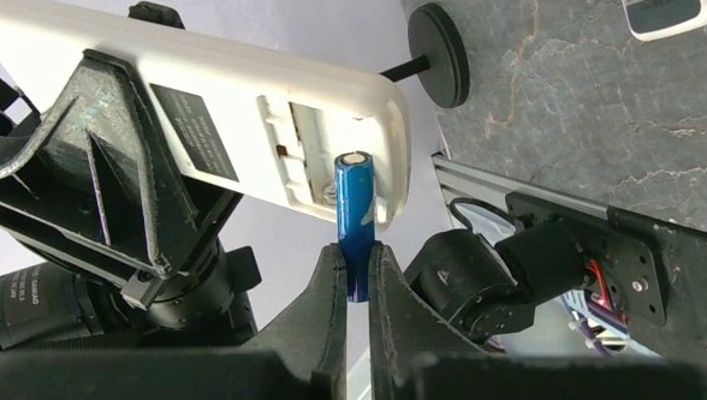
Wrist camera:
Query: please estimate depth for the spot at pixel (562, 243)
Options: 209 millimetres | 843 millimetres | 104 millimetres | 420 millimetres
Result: 420 millimetres
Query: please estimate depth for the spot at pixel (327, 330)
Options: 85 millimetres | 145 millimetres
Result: 85 millimetres
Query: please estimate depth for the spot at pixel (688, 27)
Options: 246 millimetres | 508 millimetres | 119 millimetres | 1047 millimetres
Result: 246 millimetres
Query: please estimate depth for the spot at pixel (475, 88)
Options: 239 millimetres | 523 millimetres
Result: 523 millimetres
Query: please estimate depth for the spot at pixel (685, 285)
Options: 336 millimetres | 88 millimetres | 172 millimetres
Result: 336 millimetres
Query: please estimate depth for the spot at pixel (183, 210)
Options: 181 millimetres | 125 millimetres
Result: 181 millimetres
